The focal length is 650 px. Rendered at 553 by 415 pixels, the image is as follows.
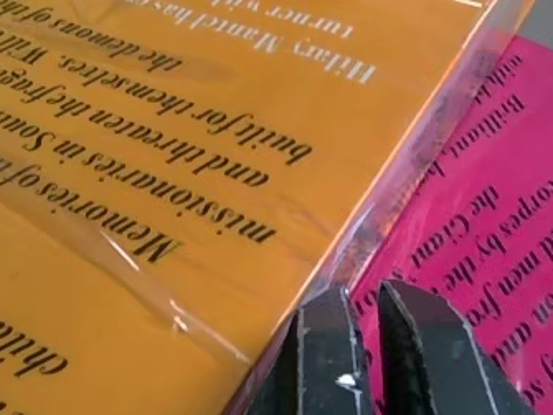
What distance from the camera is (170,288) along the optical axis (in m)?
0.100

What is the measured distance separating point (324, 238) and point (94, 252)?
3.7cm

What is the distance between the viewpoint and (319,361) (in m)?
0.074

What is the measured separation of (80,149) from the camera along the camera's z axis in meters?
0.120

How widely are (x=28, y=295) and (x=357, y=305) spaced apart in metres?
0.055

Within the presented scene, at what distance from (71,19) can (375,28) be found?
6.5 cm

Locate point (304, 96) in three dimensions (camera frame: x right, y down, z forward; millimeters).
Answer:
(5, -20, 119)

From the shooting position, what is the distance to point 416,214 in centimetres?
13.1

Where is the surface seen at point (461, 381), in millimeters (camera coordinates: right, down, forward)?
(20, 19, 70)

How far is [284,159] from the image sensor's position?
0.367 feet

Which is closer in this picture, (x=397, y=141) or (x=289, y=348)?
(x=289, y=348)

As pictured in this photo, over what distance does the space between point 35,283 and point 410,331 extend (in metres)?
0.061

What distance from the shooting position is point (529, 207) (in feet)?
0.426

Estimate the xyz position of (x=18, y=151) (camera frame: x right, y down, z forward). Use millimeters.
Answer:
(-47, -10, 122)

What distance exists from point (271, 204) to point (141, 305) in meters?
0.026

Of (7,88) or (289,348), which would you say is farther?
(7,88)

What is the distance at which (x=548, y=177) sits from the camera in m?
0.133

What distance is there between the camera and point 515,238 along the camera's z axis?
0.126 meters

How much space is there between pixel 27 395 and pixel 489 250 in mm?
86

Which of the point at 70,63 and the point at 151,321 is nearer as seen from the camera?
the point at 151,321

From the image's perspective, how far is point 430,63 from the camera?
0.119 metres
